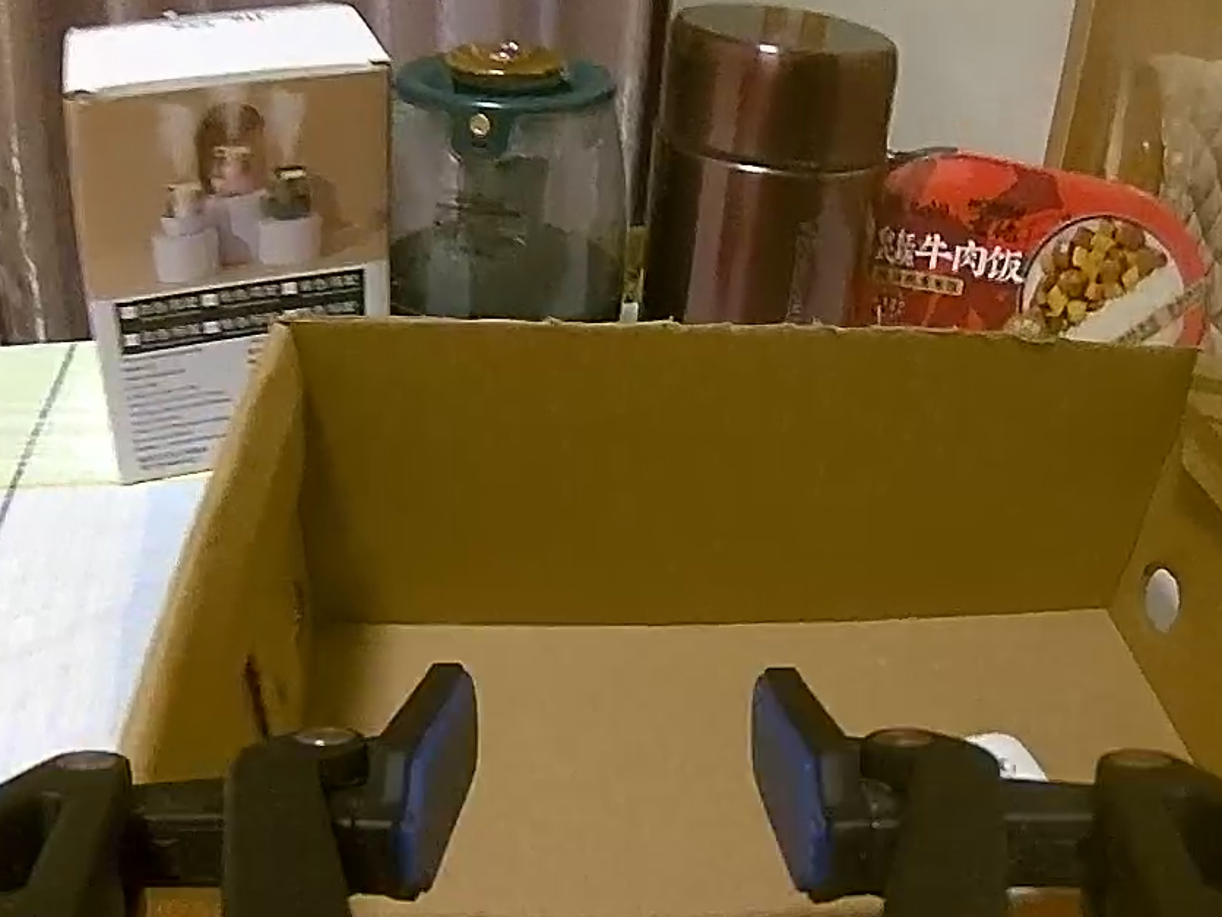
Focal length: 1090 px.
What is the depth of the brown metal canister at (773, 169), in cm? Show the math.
True size ≈ 10.8 cm
Edges: (653, 155), (881, 183)
Size in pixels = √((881 − 653)² + (183 − 155)²) = 230 px
Depth = focal length × true size ÷ size in pixels = 1090 × 10.8 ÷ 230 = 51.2 cm
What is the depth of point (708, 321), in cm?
51.7
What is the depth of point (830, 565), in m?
0.402
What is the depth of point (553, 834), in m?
0.326
